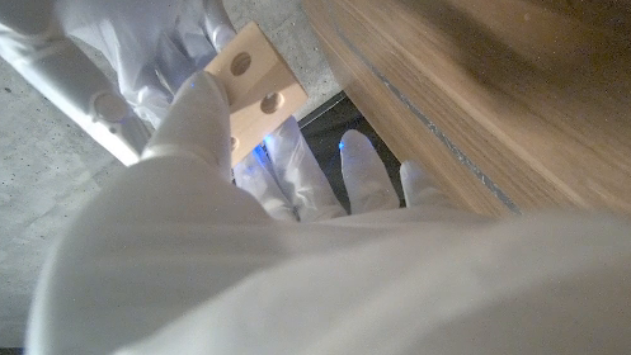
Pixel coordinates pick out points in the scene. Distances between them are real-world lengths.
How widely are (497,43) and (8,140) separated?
3.053ft

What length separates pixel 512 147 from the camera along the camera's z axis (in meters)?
0.215

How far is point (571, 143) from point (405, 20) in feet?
0.552

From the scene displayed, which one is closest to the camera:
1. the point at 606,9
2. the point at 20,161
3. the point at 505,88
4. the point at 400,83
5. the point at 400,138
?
the point at 606,9

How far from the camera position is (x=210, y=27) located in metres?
0.193

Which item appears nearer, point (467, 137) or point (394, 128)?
point (467, 137)

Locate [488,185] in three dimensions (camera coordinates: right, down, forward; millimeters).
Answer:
(178, 8, 287)

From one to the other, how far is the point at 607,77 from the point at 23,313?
5.203ft

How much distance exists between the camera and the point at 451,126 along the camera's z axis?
0.962ft

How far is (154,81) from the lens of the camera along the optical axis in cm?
18.6

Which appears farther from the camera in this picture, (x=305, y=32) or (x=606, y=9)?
(x=305, y=32)

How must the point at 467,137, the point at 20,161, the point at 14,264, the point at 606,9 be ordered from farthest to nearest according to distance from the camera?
1. the point at 14,264
2. the point at 20,161
3. the point at 467,137
4. the point at 606,9

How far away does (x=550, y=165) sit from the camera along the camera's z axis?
7.33 inches

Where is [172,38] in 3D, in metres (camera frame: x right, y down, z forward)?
(-0.089, -0.079, 0.185)

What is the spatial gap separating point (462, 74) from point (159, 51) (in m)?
0.217

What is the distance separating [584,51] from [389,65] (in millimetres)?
251

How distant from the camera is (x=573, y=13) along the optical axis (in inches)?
4.92

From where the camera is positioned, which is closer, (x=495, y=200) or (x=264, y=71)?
(x=264, y=71)

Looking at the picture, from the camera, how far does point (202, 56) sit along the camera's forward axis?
198 mm

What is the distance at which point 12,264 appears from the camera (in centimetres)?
88.3

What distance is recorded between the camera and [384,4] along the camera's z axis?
0.949ft

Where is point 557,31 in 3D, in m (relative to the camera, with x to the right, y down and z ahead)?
(0.114, -0.063, 0.135)

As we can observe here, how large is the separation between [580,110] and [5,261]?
1.318m
